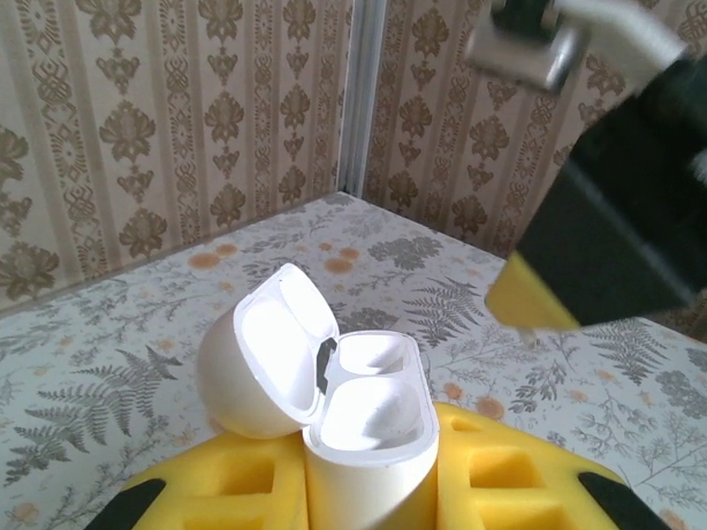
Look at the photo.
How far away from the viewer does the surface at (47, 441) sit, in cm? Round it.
36
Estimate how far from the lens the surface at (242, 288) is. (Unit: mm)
564
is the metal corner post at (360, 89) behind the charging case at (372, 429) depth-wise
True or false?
true
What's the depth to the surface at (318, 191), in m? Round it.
0.88
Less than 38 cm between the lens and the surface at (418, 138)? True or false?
false
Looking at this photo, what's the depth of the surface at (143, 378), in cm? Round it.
42
